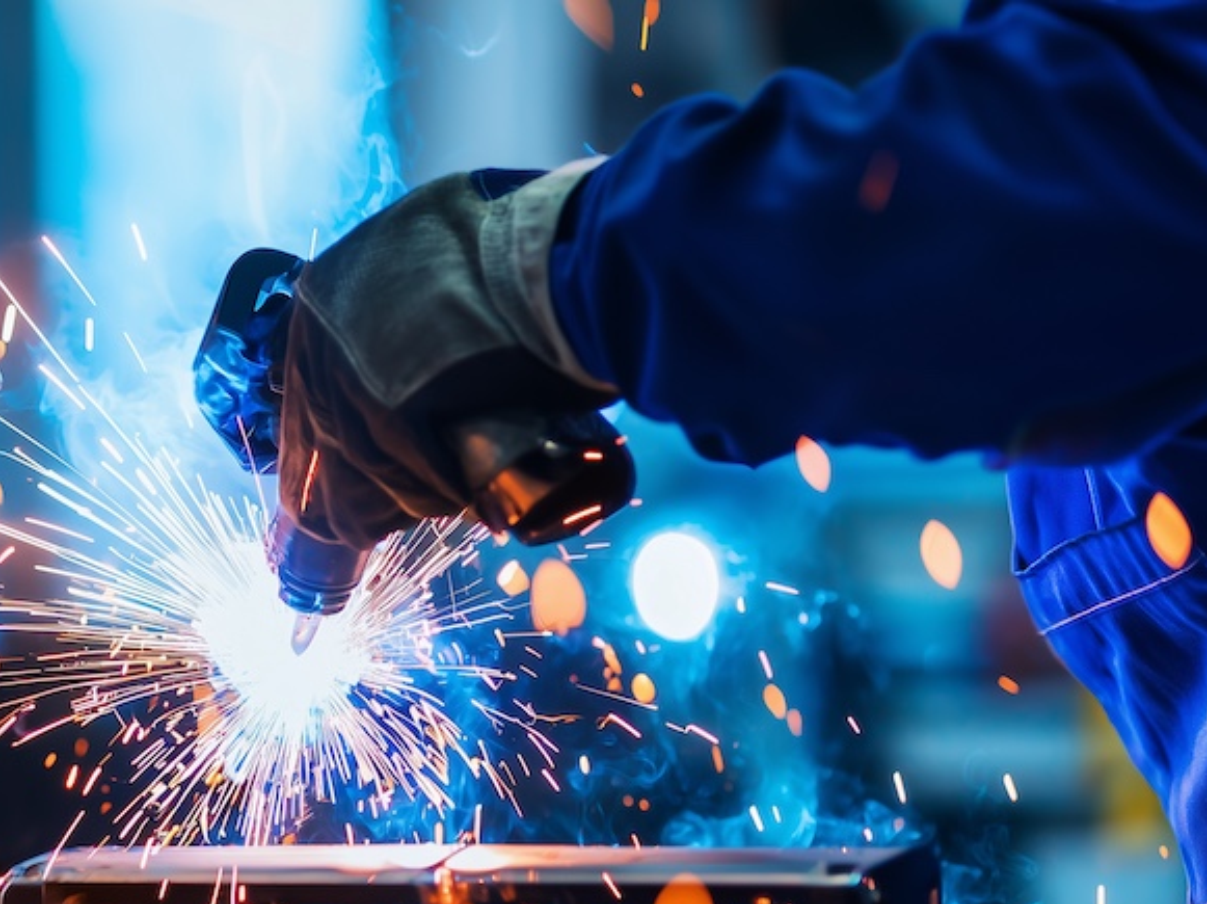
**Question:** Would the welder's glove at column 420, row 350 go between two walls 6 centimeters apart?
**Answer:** no

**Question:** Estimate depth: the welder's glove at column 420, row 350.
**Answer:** 817 millimeters, roughly.

